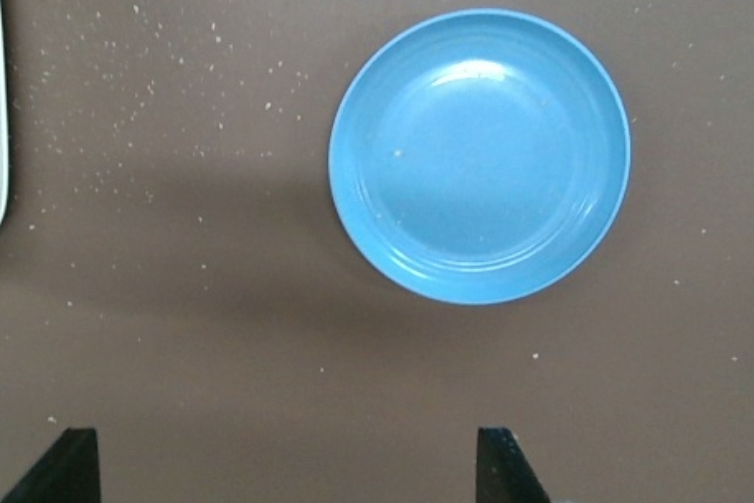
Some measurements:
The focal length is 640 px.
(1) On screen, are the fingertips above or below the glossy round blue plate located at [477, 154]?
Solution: Below
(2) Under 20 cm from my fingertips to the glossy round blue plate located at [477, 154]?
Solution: No
